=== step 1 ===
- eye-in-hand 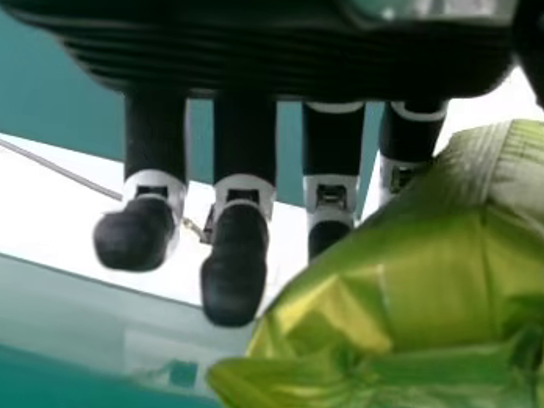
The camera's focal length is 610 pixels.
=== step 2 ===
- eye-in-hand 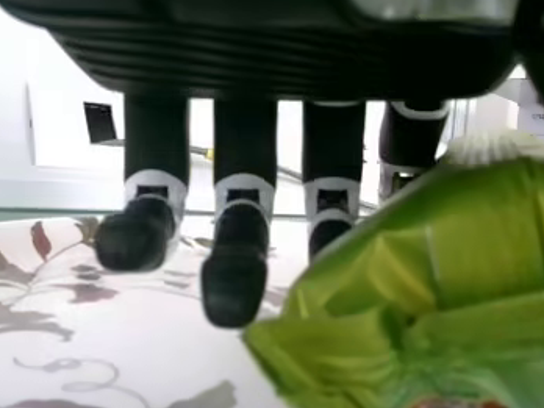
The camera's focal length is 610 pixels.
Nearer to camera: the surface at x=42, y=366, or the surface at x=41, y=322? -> the surface at x=42, y=366
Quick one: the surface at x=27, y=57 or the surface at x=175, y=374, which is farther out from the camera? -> the surface at x=27, y=57
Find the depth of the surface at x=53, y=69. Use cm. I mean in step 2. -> 41.9 centimeters
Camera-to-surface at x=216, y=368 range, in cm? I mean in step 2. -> 12.0 centimeters
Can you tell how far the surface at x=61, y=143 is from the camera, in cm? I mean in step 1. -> 47.6 centimeters
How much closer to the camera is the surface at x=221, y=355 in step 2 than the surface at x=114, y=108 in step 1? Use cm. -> 36.0 centimeters
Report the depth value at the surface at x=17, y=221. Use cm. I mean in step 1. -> 41.2 centimeters
